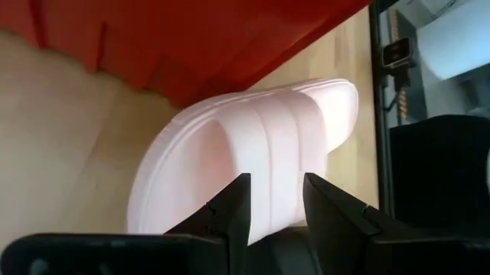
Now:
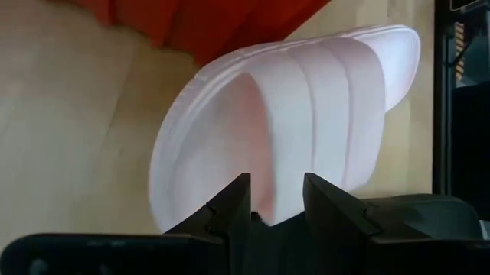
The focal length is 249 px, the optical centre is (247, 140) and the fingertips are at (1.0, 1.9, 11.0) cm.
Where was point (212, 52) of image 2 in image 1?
[186, 98]
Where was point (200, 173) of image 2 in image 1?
[173, 202]
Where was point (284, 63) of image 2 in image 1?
[245, 112]
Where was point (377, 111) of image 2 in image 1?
[320, 153]
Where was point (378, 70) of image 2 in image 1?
[321, 118]
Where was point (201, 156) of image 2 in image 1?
[174, 189]
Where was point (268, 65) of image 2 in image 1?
[232, 113]
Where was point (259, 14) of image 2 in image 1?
[228, 71]
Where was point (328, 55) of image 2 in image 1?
[280, 105]
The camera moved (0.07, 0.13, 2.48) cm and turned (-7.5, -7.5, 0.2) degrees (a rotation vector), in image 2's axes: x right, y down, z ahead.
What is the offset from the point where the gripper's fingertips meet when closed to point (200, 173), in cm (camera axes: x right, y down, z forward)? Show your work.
Same point in image 1: (173, 202)
Lens distortion: small
With the camera's turn undone = (173, 202) rotated by (7.5, 7.5, -0.2) degrees = (209, 167)
Parallax in x = 209 - 200 = 9 px, too small to triangulate
Estimated depth ≈ 11.8 cm
Right of the camera = (x - centre x) · depth / focal length = (200 - 247) · 11.8 / 249 = -2.2 cm
Down from the camera = (y - centre y) · depth / focal length = (173 - 140) · 11.8 / 249 = 1.6 cm
Offset = (right, down, depth) - fingertips = (-2.2, 1.6, 11.8) - (1.0, 1.9, 11.0) = (-3.2, -0.3, 0.8) cm
If I closed now, would that point be between the fingertips? maybe
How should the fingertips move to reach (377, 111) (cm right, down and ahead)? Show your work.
Same point in image 1: (320, 153)
Lens distortion: small
With the camera's turn undone = (320, 153) rotated by (7.5, 7.5, -0.2) degrees = (357, 120)
Parallax in x = 357 - 377 = -20 px
Pixels from centre = 357 - 247 = 110 px
Depth = (focal length · move right - pixels from centre · move ahead) / parallax = (249 · 0.07 - 110 · 2.48) / (-20) = (17.43 - 272.8) / (-20) = -255.37 / (-20) = 12.8 cm
Right of the camera = (x - centre x) · depth / focal length = (377 - 247) · 12.8 / 249 = 6.7 cm
Down from the camera = (y - centre y) · depth / focal length = (111 - 140) · 12.8 / 249 = -1.5 cm
Offset = (right, down, depth) - fingertips = (6.7, -1.5, 12.8) - (1.0, 1.9, 11.0) = (5.7, -3.4, 1.8) cm
If I closed now, would that point be between the fingertips? no
